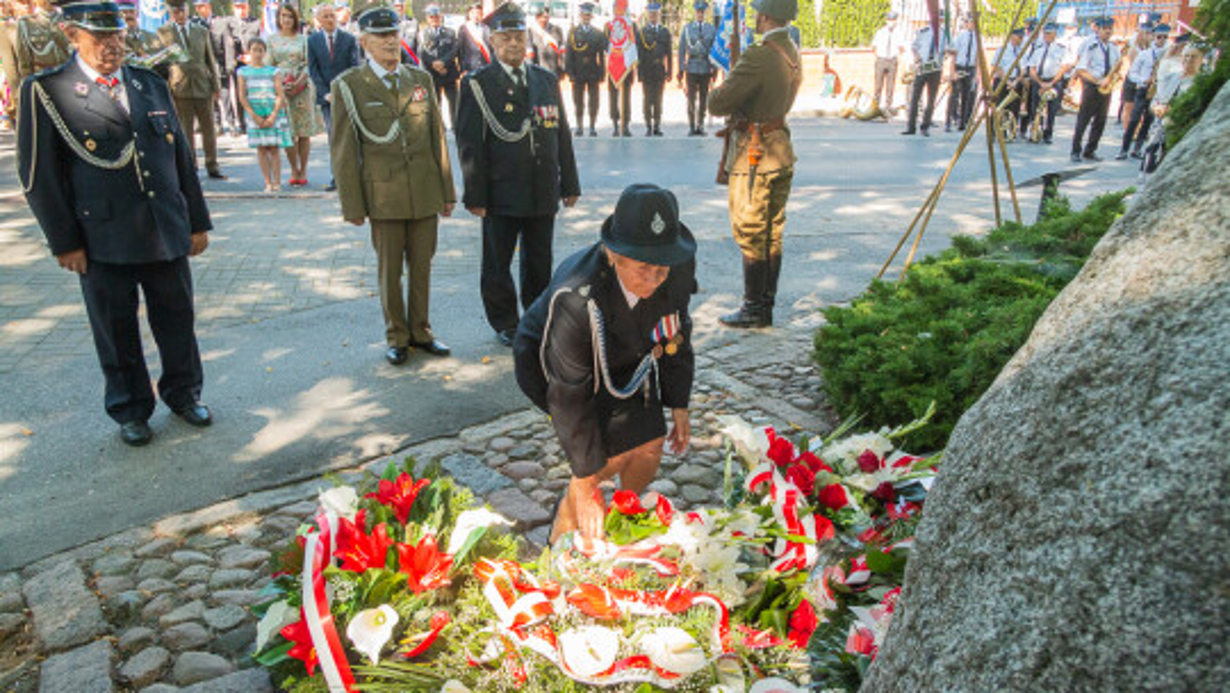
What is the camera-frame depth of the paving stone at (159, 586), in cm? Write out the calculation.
Opposite edges: (139, 592), (174, 582)
Actual span across the line of sight ≈ 14.4 cm
Span in the image = √((174 − 139)² + (592 − 582)²) = 36 px
Focal length ≈ 910 px
Distance from the camera = focal length × actual span ÷ span in the image = 910 × 14.4 ÷ 36 = 364.0 cm
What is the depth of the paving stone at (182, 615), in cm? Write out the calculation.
Opposite edges: (159, 624), (206, 606)
Actual span across the line of sight ≈ 18.9 cm
Span in the image = √((206 − 159)² + (624 − 606)²) = 50 px
Distance from the camera = focal length × actual span ÷ span in the image = 910 × 18.9 ÷ 50 = 344.0 cm
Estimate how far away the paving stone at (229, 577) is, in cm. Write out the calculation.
Opposite edges: (208, 580), (257, 575)
Actual span across the line of sight ≈ 20.3 cm
Span in the image = √((257 − 208)² + (580 − 575)²) = 49 px
Distance from the camera = focal length × actual span ÷ span in the image = 910 × 20.3 ÷ 49 = 377.0 cm
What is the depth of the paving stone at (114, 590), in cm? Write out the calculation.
Opposite edges: (96, 594), (138, 594)
Actual span across the line of sight ≈ 16.8 cm
Span in the image = 138 − 96 = 42 px
Distance from the camera = focal length × actual span ÷ span in the image = 910 × 16.8 ÷ 42 = 364.0 cm
